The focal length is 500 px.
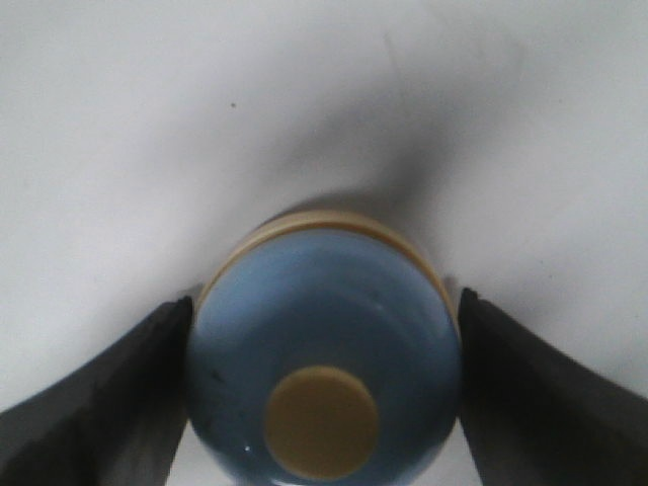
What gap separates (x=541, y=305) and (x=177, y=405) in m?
0.095

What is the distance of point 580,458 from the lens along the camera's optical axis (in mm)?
72

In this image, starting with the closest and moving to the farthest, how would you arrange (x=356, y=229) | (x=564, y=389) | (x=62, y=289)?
(x=564, y=389)
(x=356, y=229)
(x=62, y=289)

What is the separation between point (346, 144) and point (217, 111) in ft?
0.117

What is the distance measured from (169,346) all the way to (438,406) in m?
0.054

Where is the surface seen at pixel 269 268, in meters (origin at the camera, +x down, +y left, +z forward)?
(0.009, 0.010, 0.093)

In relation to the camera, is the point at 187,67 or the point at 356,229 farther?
the point at 187,67

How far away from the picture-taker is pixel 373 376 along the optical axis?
3.47 inches

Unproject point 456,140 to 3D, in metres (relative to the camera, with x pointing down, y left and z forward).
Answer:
(-0.022, -0.035, 0.134)

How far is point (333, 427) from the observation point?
3.32 inches

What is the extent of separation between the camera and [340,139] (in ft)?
0.438

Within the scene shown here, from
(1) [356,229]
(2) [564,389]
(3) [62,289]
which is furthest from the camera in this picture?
(3) [62,289]

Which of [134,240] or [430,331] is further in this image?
[134,240]

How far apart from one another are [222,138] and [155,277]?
4.1 centimetres

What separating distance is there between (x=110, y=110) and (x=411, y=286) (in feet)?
0.304

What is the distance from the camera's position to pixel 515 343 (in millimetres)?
90

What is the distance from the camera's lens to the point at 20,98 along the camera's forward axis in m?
0.133

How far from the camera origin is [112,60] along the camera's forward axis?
133 millimetres

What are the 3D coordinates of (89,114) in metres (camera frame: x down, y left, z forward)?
(-0.028, 0.062, 0.133)

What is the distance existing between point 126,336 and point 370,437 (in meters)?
0.049

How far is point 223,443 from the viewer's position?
0.092 meters

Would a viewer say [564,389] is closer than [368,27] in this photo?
Yes

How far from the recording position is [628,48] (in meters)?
0.135
